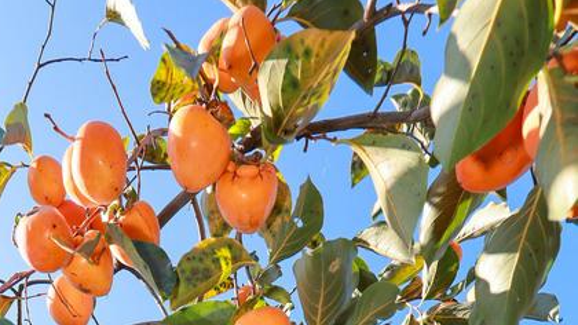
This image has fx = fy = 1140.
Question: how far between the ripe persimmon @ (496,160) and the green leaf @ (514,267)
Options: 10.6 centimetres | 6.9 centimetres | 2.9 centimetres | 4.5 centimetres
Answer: 10.6 centimetres

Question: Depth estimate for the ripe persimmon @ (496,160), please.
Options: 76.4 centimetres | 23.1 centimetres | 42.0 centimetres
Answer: 76.4 centimetres

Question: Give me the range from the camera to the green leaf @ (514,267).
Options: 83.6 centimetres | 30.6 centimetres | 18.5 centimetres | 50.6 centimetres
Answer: 83.6 centimetres

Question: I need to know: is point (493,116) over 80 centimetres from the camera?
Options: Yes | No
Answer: No

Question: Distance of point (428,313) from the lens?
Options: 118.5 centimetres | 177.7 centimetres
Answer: 118.5 centimetres

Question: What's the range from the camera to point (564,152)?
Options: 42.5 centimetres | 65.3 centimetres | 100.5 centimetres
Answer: 65.3 centimetres

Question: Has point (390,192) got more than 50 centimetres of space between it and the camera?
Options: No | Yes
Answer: Yes

